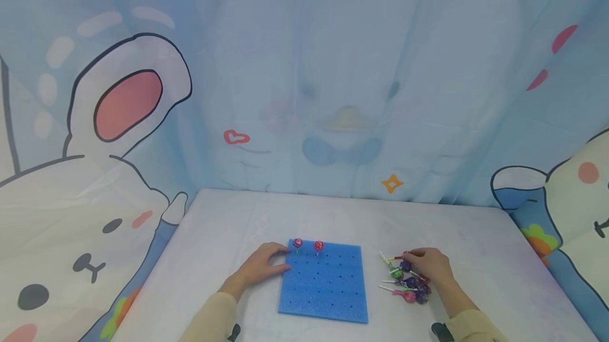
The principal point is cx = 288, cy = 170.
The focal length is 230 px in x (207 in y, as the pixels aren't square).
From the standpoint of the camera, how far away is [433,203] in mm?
761

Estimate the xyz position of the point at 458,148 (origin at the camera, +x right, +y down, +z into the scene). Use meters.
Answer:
(0.420, -0.061, 0.578)

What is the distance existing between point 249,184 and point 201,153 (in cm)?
19.9

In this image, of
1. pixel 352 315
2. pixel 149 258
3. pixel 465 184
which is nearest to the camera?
pixel 352 315

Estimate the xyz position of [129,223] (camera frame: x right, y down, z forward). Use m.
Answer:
(-0.354, 0.130, 0.522)

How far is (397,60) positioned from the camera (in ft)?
1.433

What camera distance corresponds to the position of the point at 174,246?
669 mm

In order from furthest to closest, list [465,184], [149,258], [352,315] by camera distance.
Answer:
[465,184]
[149,258]
[352,315]

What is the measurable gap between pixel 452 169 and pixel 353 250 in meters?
0.367

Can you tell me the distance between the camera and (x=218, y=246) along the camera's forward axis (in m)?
0.667

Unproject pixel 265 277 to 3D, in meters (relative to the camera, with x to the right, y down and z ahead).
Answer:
(-0.055, 0.283, 0.560)

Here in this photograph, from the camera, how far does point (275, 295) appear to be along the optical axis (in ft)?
1.806

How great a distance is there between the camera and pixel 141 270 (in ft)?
1.872

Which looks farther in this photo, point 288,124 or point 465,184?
point 465,184

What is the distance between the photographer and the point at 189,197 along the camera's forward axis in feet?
2.556

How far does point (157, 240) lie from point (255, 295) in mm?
311

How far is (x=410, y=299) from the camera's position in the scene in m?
0.529

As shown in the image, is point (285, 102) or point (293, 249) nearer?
point (285, 102)

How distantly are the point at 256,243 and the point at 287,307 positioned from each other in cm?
20.3

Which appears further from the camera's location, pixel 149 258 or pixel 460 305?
pixel 149 258

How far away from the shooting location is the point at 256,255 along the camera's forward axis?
0.579m

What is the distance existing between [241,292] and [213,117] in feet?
1.483

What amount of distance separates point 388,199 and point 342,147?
30.0 cm
